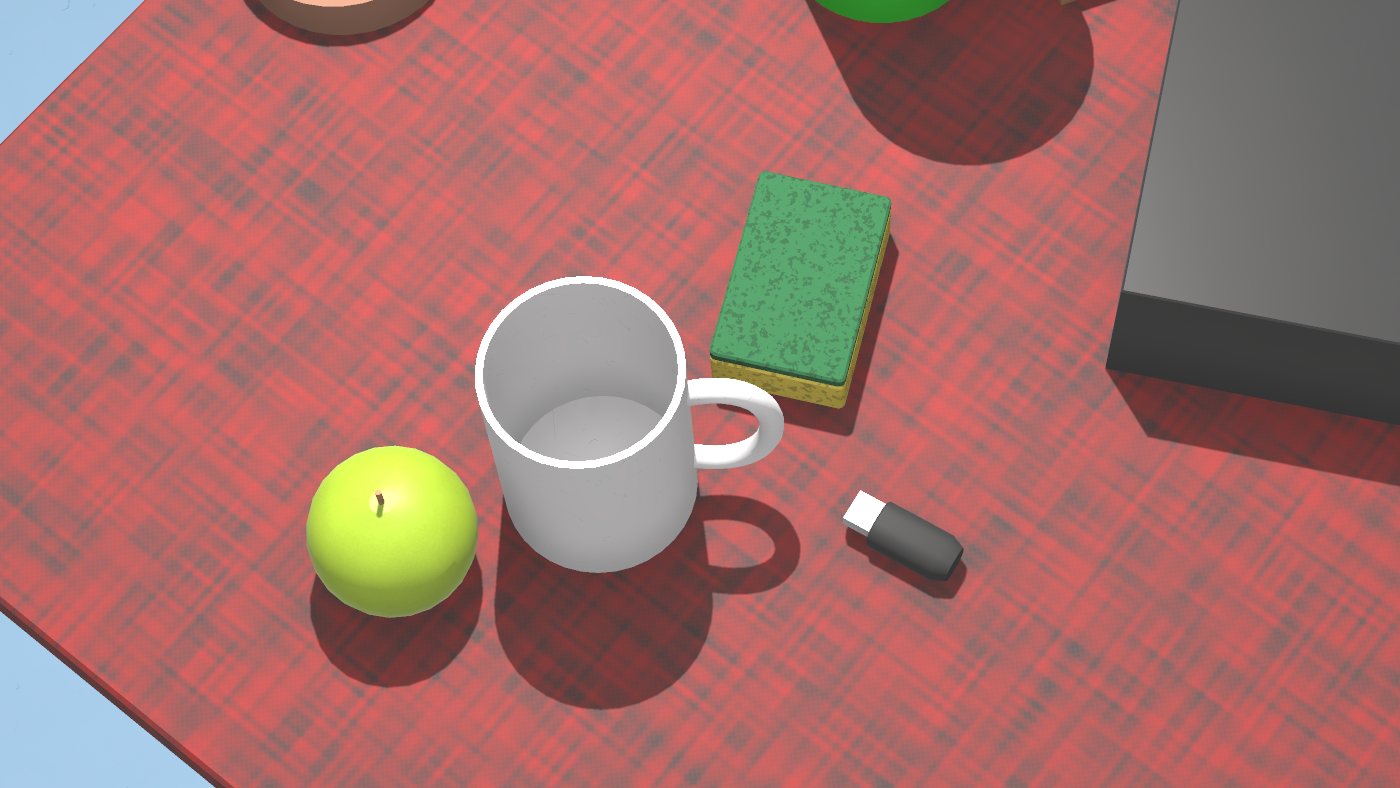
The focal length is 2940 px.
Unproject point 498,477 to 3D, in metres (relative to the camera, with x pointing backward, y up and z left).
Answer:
(-1.225, -0.035, 0.084)

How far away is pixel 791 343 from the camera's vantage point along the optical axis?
3.977ft

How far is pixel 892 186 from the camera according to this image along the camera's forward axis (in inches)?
50.12

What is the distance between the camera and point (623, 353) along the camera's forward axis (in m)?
1.190

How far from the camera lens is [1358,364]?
117.6cm

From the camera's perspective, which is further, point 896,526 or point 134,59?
point 134,59

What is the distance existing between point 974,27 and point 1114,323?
180 millimetres

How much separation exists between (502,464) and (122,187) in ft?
0.842

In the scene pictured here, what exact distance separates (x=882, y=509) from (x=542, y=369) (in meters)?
0.149

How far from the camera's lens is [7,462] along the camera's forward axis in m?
1.236

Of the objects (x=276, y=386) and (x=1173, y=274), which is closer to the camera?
(x=1173, y=274)

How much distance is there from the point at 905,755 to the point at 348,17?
16.27 inches

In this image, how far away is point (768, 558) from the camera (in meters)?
1.205

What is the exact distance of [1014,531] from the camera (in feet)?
3.955

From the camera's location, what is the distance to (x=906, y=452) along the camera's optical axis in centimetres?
122.2

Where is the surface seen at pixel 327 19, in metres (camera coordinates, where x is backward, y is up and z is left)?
(-1.304, 0.166, 0.165)

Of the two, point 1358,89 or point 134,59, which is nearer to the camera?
point 1358,89
